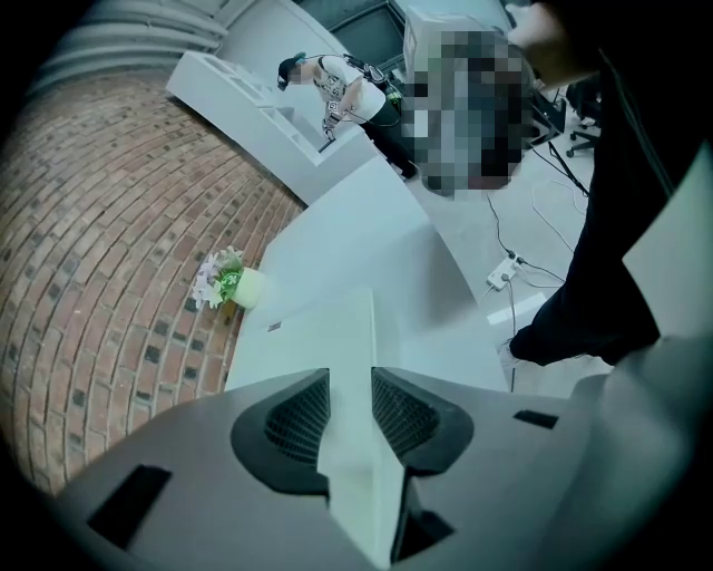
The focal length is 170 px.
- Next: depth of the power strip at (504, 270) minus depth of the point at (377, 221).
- 394mm
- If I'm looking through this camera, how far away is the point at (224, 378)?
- 400mm
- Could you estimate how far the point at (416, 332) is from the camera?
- 169mm
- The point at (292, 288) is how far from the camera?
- 380mm
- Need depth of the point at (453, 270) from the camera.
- 170mm
